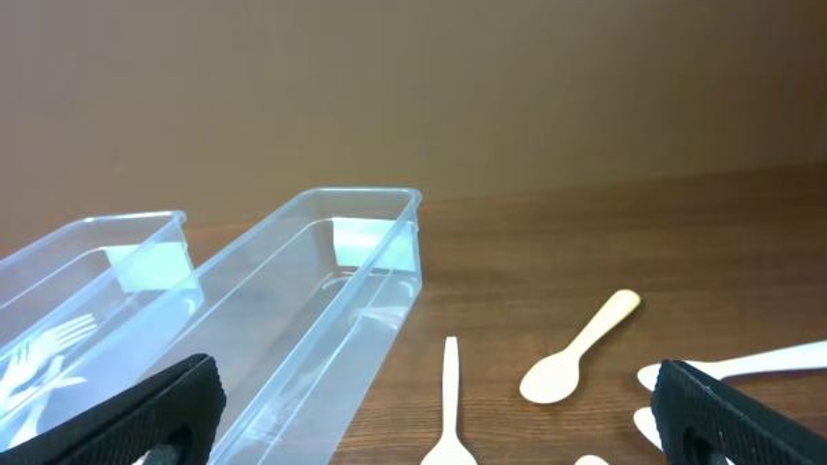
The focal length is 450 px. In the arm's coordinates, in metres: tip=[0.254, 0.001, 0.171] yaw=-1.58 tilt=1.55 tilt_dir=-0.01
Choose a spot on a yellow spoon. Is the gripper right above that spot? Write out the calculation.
Yellow spoon: pixel (579, 348)
Where the gripper would land: below the image
Error right in the image ≈ 0.087 m
Error up in the image ≈ 0.188 m
Image right, in the arm's axes = (cos(yaw), sin(yaw)) = (cos(-1.58), sin(-1.58)) = (-0.009, -1.000)
Image up, in the arm's axes = (-sin(yaw), cos(yaw)) = (1.000, -0.009)
Move = error right × image right + error up × image up = 0.087 × (-0.009, -1.000) + 0.188 × (1.000, -0.009) = (0.187, -0.089) m
Goal = tip + move = (0.254, 0.001) + (0.187, -0.089) = (0.441, -0.088) m
Length of the move = √(0.187² + (-0.089)²) = 0.207 m
Lined up (within 0.02 m)? 0.207 ≥ 0.02, so no
